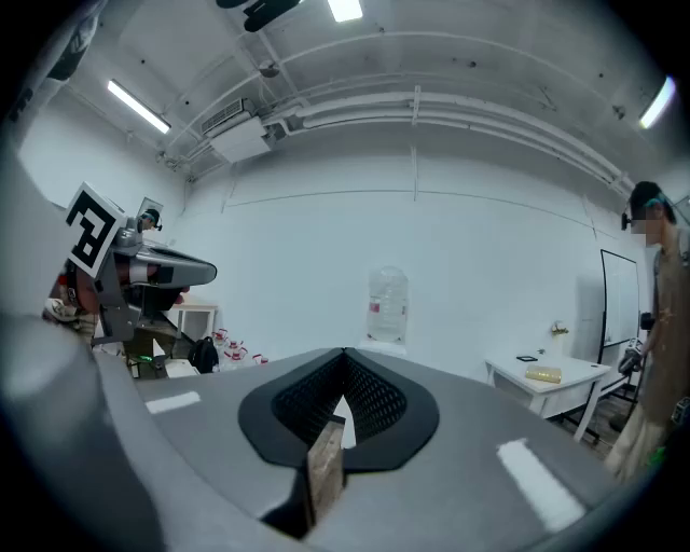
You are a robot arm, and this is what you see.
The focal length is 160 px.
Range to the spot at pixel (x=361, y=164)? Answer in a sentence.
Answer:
That's 1.50 m.
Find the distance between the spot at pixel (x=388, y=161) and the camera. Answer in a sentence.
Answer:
I'd say 1.43 m.
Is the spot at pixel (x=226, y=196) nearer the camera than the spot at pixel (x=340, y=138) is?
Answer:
nope
